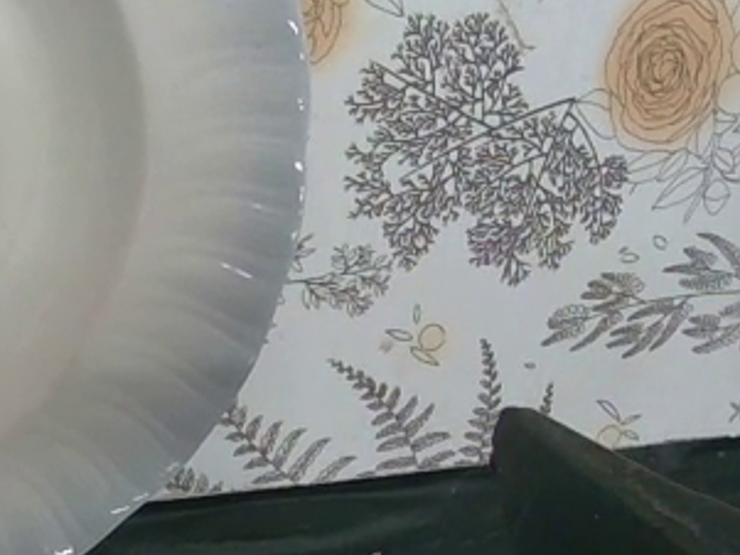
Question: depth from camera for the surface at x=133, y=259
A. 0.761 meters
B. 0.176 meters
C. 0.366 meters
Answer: B

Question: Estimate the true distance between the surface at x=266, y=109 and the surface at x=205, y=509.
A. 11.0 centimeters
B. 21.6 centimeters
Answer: A

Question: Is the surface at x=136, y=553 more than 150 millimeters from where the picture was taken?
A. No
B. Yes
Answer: B

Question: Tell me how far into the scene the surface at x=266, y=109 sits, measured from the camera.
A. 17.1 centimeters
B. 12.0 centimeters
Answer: A

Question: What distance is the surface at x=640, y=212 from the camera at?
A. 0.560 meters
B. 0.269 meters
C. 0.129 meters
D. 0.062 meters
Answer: B

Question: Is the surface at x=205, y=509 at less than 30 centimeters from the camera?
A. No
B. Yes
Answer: B

